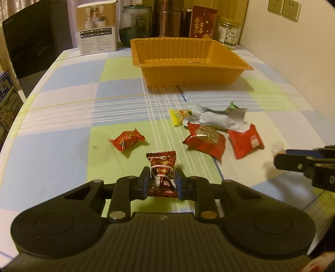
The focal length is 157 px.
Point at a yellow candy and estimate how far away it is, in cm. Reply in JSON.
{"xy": [180, 115], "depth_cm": 25.0}
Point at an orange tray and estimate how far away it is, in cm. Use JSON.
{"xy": [192, 75], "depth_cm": 30.2}
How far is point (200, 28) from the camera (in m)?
0.495
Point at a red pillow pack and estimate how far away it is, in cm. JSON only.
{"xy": [245, 141], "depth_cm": 20.7}
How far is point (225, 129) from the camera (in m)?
0.239
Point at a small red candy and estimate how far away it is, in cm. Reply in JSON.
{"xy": [127, 140], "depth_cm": 20.3}
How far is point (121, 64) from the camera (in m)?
0.392
